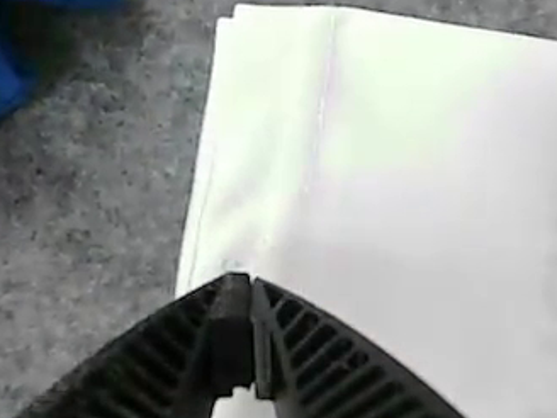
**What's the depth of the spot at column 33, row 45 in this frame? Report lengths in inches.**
About 5.7 inches

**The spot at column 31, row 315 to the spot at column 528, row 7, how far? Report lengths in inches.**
About 4.4 inches

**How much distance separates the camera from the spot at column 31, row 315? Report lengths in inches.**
About 5.7 inches

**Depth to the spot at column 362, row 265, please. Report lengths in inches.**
About 5.8 inches

